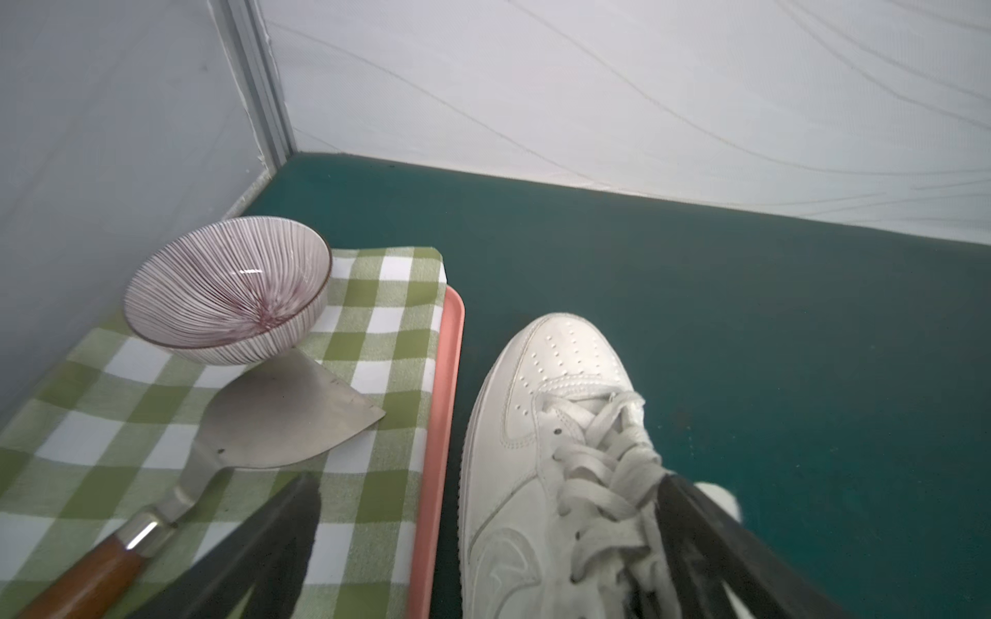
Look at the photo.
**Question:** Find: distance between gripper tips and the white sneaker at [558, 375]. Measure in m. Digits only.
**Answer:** 0.103

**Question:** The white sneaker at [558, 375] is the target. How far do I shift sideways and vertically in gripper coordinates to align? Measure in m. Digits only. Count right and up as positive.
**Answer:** [0.036, -0.031]

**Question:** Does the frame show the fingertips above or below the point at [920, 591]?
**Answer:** above

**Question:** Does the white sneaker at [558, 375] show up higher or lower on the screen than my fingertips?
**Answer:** higher

